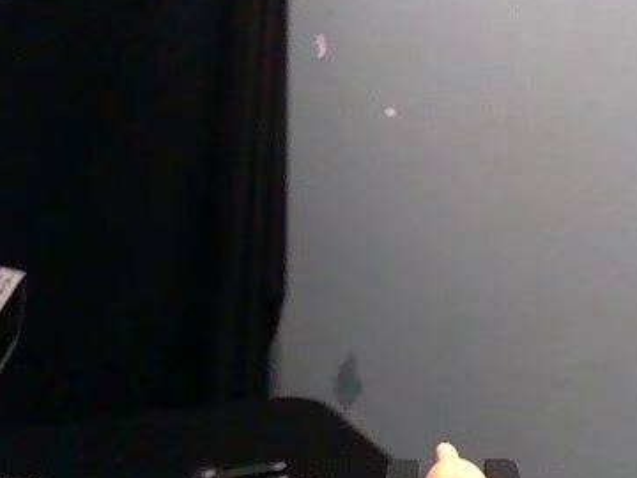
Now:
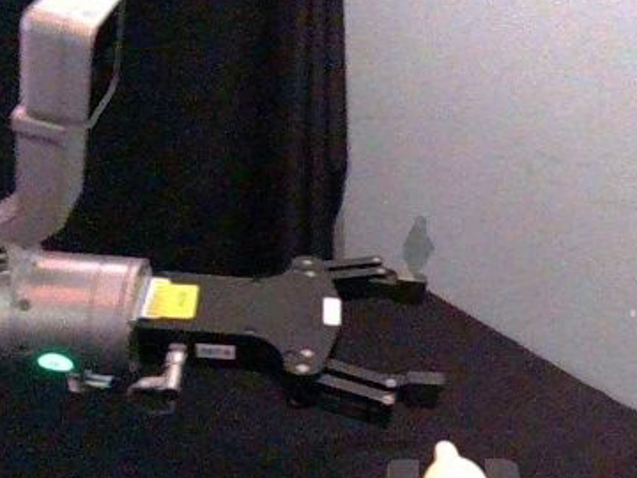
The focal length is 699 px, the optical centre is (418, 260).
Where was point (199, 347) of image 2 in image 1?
out of view
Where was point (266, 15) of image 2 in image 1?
[212, 144]
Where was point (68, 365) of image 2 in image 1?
out of view
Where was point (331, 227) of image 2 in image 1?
[268, 349]
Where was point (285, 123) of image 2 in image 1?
[226, 248]
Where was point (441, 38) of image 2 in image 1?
[376, 188]
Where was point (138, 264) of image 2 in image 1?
out of view
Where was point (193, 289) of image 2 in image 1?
out of view
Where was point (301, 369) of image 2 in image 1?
out of view
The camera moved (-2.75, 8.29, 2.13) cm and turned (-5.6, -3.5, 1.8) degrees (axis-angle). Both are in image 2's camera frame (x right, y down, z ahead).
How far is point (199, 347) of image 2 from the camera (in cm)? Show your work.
Same point in image 1: out of view, so can't triangulate
Depth by eye ≈ 33.5 cm
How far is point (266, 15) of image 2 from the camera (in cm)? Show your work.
Same point in image 1: (212, 144)
Lens distortion: small
With the camera's turn undone = (212, 144) rotated by (5.6, 3.5, -1.8) degrees = (249, 81)
Disparity in y = 81 - 15 = 66 px
Pixels from centre = 81 - 260 = -179 px
Depth = (focal length * move down - pixels from centre * move ahead) / disparity = (699 * 8.29 - (-179) * 2.13) / 66 = (5794.71 - (-381.27)) / 66 = 6175.98 / 66 = 93.6 cm
